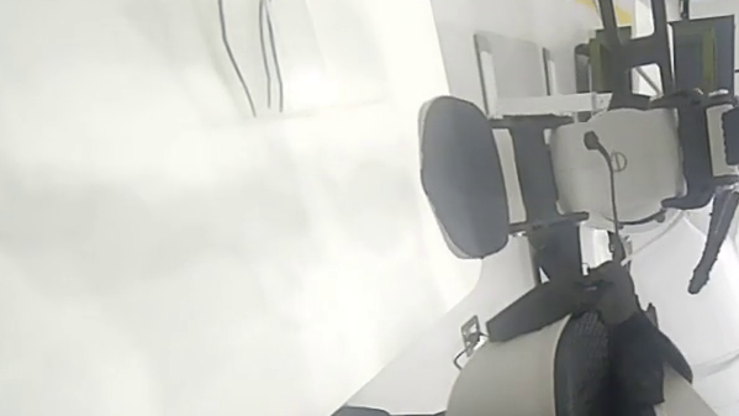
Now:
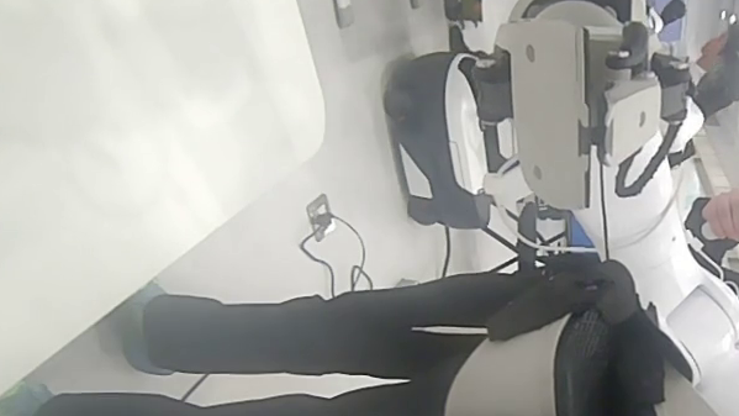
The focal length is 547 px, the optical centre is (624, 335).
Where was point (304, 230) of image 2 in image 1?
[458, 347]
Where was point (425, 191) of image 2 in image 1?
hidden
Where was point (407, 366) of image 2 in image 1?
out of view
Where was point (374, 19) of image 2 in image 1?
hidden
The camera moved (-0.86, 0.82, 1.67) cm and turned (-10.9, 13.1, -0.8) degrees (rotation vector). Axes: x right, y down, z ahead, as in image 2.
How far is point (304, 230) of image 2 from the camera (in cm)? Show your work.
Same point in image 1: (458, 347)
Lens distortion: small
With the camera's turn undone = (458, 347) rotated by (10.9, -13.1, 0.8) degrees = (305, 234)
Shift in y = 234 − 230 = 4 px, too small to triangulate
Depth by eye ≈ 168.1 cm
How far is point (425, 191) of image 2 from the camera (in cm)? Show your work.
Same point in image 1: hidden, so can't triangulate
Depth by eye ≈ 244.6 cm
